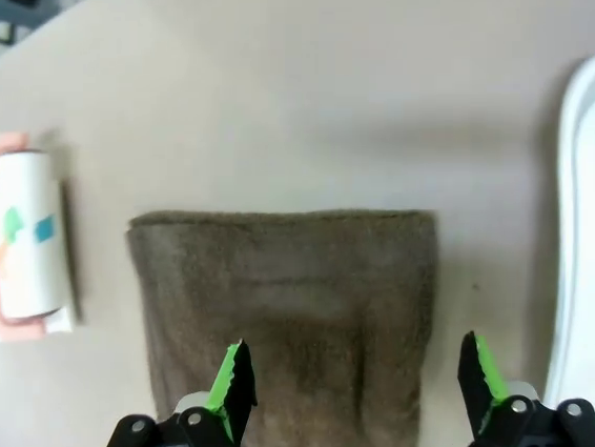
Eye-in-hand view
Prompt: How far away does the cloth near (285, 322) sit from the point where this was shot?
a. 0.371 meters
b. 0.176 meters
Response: b

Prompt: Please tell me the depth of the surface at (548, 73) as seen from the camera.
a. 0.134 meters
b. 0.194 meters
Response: a

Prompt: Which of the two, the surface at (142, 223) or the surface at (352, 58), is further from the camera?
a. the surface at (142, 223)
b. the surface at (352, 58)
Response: a

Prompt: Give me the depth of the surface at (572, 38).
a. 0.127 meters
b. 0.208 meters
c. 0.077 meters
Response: a

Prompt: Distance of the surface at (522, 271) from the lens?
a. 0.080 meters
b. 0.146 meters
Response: b

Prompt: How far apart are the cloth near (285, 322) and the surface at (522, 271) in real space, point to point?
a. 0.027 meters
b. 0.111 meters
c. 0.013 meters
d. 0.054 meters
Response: b

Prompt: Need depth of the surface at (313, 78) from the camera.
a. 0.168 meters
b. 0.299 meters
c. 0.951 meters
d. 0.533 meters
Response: a

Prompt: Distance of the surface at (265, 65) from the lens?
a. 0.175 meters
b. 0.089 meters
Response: a

